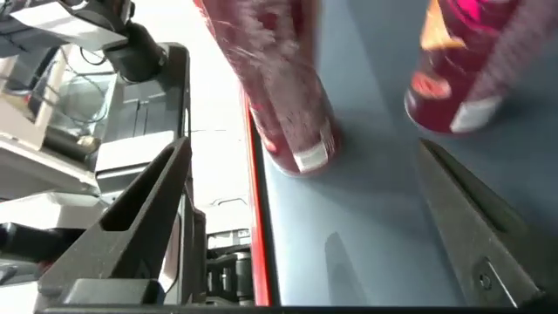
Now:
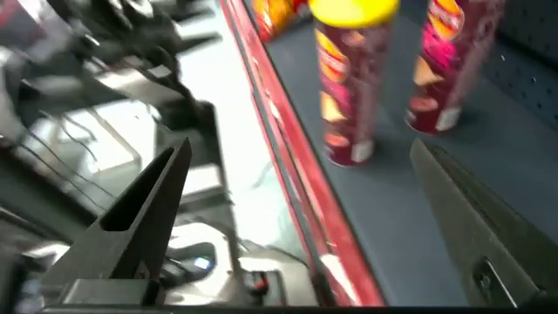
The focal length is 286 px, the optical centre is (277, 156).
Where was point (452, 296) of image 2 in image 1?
out of view
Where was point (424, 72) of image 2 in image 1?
[435, 28]
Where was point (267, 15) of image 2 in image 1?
out of view
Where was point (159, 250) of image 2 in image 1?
on the gripper
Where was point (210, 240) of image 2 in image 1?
hidden
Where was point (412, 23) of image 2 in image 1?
out of view
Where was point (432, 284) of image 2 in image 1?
out of view
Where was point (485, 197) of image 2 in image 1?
on the gripper
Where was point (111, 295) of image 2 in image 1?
on the gripper
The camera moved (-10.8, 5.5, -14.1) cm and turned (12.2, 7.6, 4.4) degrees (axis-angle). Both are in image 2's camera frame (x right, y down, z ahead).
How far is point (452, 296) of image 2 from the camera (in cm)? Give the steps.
Match in image 1: out of view, so can't triangulate
Estimated depth ≈ 29.2 cm
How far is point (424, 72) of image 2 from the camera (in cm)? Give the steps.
Match in image 1: (435, 28)
Lens distortion: small
Without the rotation = (435, 28) rotated by (-12.2, -7.6, -4.4) degrees = (373, 92)
Disparity in x = 373 - 424 = -51 px
Pixels from centre = 373 - 277 = 96 px
Depth = (focal length · move right - pixels from centre · move ahead) / disparity = (286 · (-10.8) - 96 · (-14.1)) / (-51) = (-3088.8 - (-1353.6)) / (-51) = -1735.2 / (-51) = 34.0 cm
